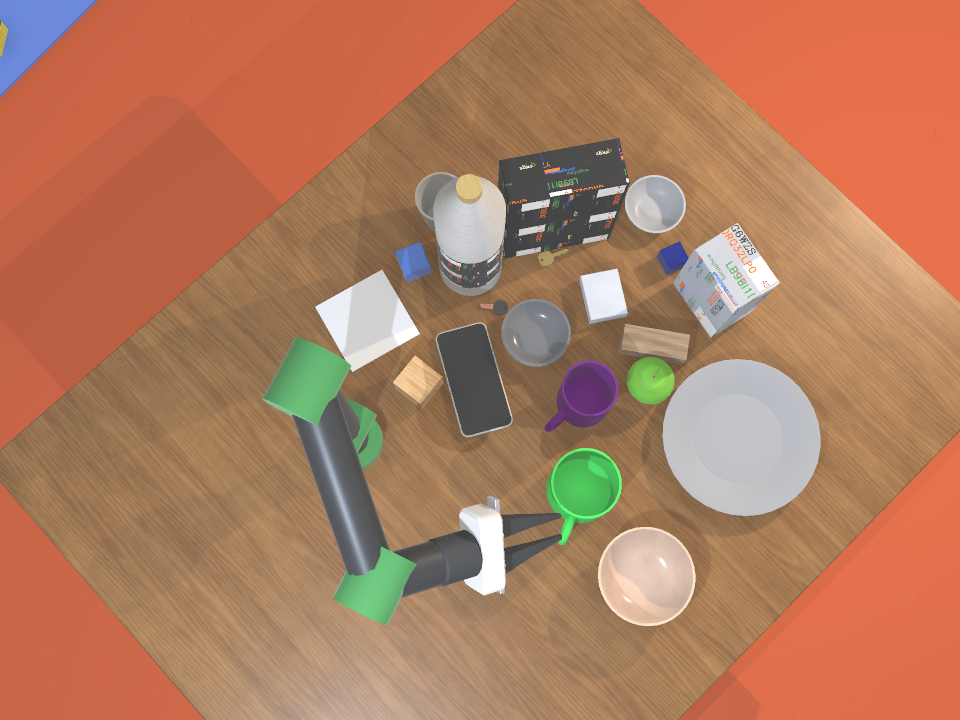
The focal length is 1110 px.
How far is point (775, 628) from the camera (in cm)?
212.4
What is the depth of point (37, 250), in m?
2.275
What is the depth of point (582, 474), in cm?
149.5
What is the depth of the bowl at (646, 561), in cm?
141.6
